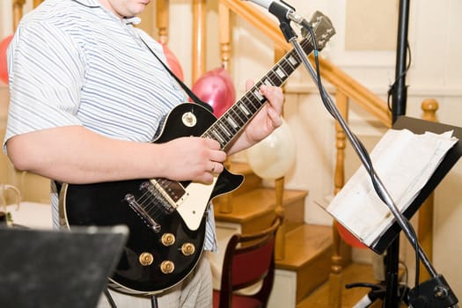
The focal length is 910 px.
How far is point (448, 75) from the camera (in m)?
4.242
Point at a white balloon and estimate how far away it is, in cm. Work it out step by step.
Location: (273, 154)
Endpoints: (257, 174), (290, 131)
Apparent size = sqrt((290 - 257)^2 + (174 - 131)^2) = 54 px
True size: about 22.7 cm
Distance = focal length * true size / apparent size = 910 * 22.7 / 54 = 382.5 cm
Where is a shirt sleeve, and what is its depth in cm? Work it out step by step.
Location: (43, 79)
Endpoints: (38, 129), (49, 25)
Apparent size = sqrt((49 - 38)^2 + (129 - 25)^2) = 105 px
True size: about 23.3 cm
Distance = focal length * true size / apparent size = 910 * 23.3 / 105 = 201.9 cm
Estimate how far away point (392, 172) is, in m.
2.393
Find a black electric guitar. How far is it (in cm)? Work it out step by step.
Location: (168, 200)
Endpoints: (110, 284), (321, 15)
Apparent size = sqrt((321 - 110)^2 + (284 - 15)^2) = 342 px
True size: about 83.0 cm
Distance = focal length * true size / apparent size = 910 * 83.0 / 342 = 220.8 cm
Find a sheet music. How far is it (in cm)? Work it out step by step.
Location: (397, 179)
Endpoints: (346, 226), (448, 131)
Apparent size = sqrt((448 - 346)^2 + (226 - 131)^2) = 139 px
True size: about 36.0 cm
Distance = focal length * true size / apparent size = 910 * 36.0 / 139 = 235.7 cm
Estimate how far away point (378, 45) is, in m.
4.466
